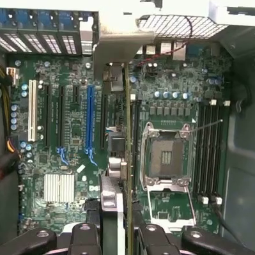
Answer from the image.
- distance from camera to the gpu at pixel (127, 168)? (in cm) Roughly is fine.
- It's 14 centimetres away.
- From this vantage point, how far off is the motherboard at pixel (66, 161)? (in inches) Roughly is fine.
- Roughly 14 inches.
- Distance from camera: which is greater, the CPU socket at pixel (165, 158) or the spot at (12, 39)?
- The CPU socket at pixel (165, 158) sits farther back.
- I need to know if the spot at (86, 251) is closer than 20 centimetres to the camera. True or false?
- True
